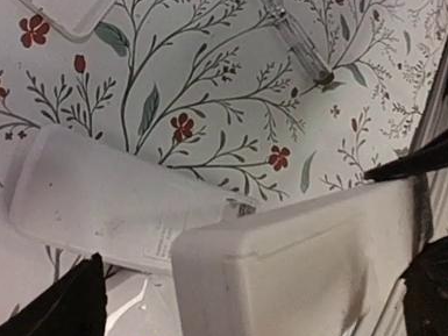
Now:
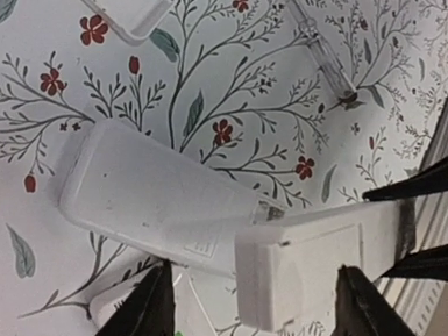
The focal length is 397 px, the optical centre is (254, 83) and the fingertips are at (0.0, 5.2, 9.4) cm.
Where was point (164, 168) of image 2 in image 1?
[114, 172]
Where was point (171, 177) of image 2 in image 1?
[122, 181]
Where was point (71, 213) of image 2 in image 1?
[20, 226]
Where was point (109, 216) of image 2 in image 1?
[59, 228]
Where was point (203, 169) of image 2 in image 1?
[157, 170]
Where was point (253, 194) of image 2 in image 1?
[218, 192]
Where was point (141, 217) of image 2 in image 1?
[93, 227]
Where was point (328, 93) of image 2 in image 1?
[302, 75]
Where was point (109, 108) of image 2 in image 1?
[56, 112]
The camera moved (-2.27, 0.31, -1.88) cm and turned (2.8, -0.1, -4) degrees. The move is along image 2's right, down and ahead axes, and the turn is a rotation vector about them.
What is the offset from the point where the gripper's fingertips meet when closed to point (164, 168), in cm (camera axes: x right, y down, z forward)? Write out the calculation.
Same point in image 1: (114, 172)
Lens distortion: too large to triangulate
Estimated depth ≈ 18.9 cm
Right of the camera = (x − centre x) × depth / focal length = (164 − 254) × 18.9 / 397 = -4.3 cm
Down from the camera = (y − centre y) × depth / focal length = (168 − 83) × 18.9 / 397 = 4.0 cm
Offset = (right, down, depth) − fingertips = (-4.3, 4.0, 18.9) − (0.0, 5.2, 9.4) = (-4.3, -1.2, 9.5) cm
Would closing now pinch that exact spot? no
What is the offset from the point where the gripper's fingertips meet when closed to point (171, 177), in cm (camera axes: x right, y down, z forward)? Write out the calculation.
Same point in image 1: (122, 181)
Lens distortion: too large to triangulate
Estimated depth ≈ 19.1 cm
Right of the camera ≈ -4.1 cm
Down from the camera ≈ 4.7 cm
Offset = (right, down, depth) − fingertips = (-4.1, 4.7, 19.1) − (0.0, 5.2, 9.4) = (-4.1, -0.5, 9.7) cm
Would closing now pinch that exact spot? no
